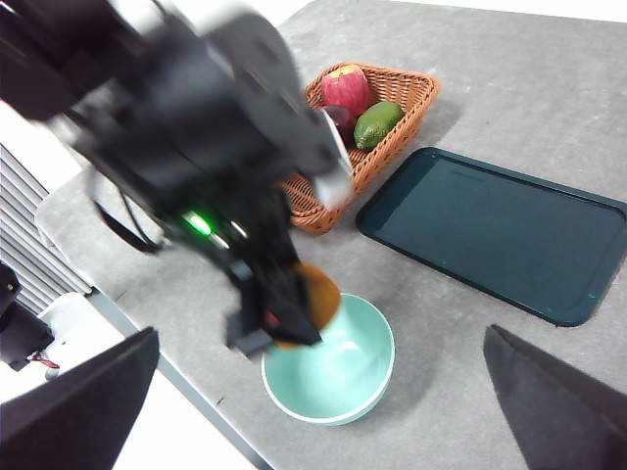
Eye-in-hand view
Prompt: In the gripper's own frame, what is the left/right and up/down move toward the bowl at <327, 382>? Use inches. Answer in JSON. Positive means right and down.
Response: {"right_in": 0.2, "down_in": 8.3}

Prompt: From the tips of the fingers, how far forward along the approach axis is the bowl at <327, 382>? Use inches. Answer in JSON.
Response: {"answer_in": 9.3}

